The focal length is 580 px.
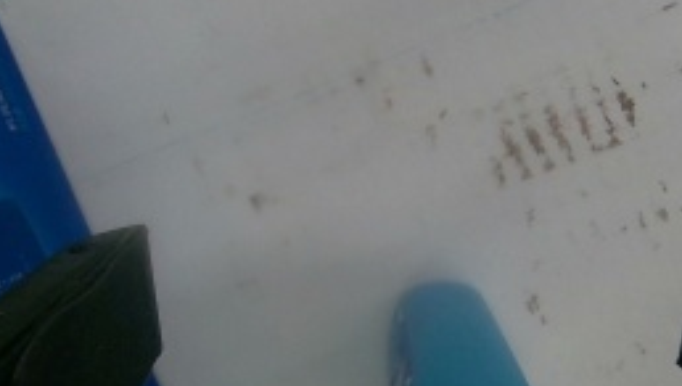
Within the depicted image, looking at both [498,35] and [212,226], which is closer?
[498,35]

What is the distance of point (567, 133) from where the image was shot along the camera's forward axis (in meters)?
0.268

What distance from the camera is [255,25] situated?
0.271 m

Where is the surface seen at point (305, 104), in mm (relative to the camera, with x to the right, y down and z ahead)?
(-17, -42, 274)

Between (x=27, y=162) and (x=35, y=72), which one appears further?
(x=35, y=72)

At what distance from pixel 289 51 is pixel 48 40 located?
0.115 meters

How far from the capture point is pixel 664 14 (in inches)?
10.15

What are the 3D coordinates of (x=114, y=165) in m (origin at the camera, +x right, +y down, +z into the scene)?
(-0.110, -0.013, 0.283)

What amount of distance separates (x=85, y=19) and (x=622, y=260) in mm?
282

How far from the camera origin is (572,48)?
0.861 ft

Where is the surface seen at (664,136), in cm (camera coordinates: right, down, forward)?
(15.3, -2.7, 26.5)

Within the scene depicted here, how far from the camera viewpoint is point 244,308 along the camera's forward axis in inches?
11.35

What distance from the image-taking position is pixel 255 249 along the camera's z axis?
0.933ft

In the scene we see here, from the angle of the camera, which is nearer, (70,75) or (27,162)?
(27,162)

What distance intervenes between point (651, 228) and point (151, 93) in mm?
249

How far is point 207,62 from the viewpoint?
0.900 ft

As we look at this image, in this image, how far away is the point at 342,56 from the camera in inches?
10.62

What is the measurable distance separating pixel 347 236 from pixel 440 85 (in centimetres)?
8.4

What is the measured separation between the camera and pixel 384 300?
0.930ft

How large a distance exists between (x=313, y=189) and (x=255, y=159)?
3.1 cm

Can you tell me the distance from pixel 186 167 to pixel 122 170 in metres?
0.031
